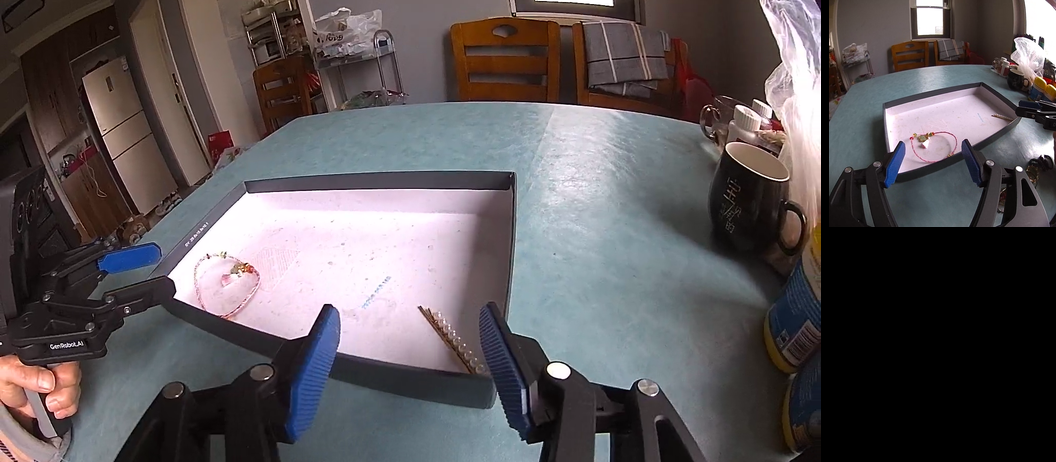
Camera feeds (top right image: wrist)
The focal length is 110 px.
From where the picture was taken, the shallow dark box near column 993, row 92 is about 0.29 m away.
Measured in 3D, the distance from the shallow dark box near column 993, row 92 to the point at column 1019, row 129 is 0.13 m.
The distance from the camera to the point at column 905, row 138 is 0.19 m.
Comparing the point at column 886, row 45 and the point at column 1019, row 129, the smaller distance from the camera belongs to the point at column 1019, row 129.
